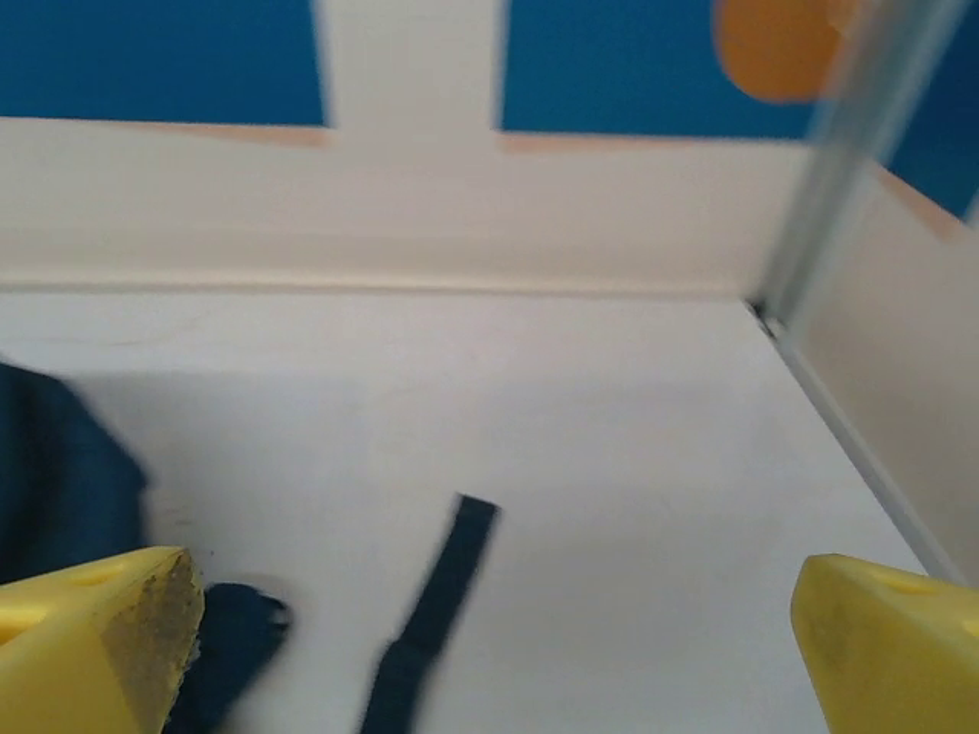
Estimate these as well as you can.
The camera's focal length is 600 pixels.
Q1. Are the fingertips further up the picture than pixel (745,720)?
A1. yes

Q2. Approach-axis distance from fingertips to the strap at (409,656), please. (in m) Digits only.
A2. 0.116

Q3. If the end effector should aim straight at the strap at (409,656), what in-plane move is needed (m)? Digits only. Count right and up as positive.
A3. -0.038, -0.169

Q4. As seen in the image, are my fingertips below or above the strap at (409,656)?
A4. above

